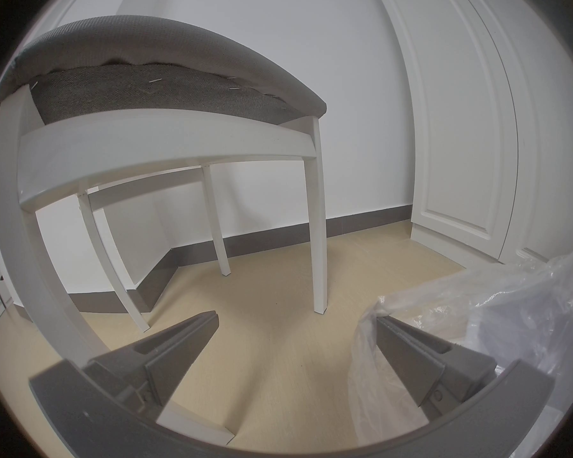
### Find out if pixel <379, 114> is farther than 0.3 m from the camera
yes

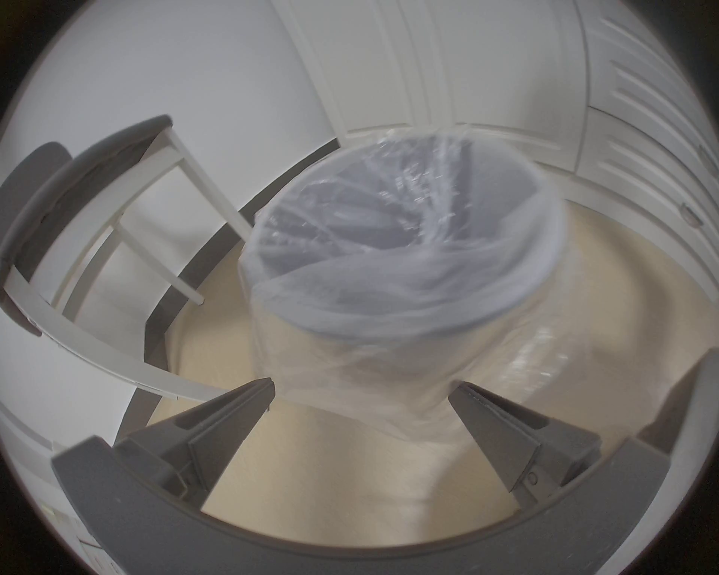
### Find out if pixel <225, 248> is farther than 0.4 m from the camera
yes

